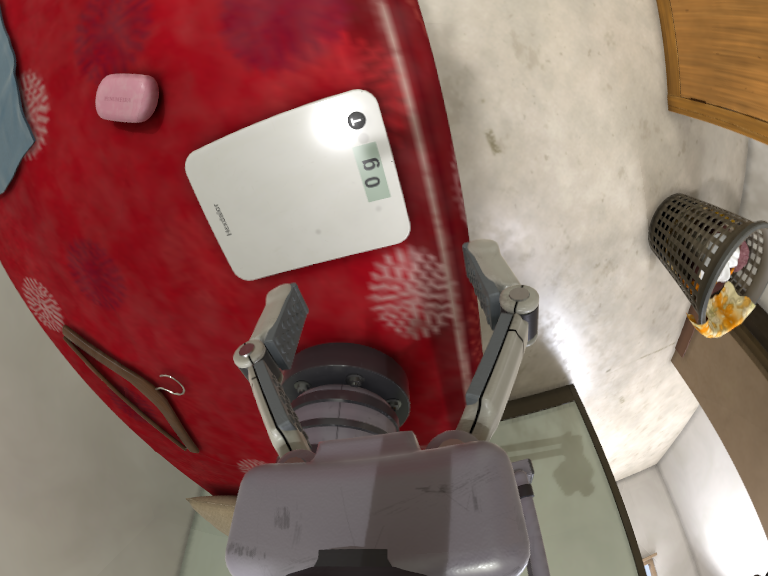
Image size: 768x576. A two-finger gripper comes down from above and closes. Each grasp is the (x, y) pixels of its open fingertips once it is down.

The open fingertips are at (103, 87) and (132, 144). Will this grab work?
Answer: No

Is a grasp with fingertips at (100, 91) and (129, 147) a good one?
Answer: No

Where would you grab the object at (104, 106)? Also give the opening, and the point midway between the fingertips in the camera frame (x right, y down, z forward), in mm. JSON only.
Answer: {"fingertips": [[129, 126], [138, 63]], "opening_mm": 76, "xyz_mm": [-286, -219, 268]}

